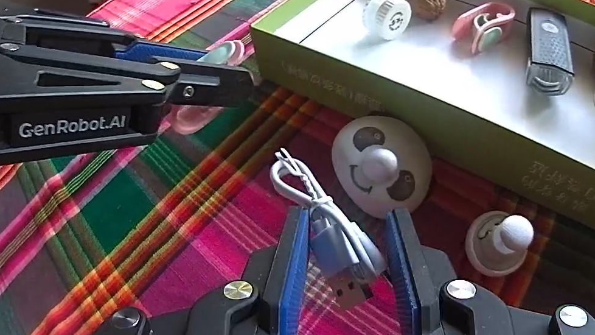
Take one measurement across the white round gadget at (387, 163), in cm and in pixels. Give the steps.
Real span ≈ 4.0 cm
Edge pixels: (337, 176), (429, 154)
Span in pixels = √((429 − 337)² + (176 − 154)²) = 95 px
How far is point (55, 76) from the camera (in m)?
0.081
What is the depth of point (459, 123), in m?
0.147
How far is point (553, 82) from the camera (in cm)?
18.4
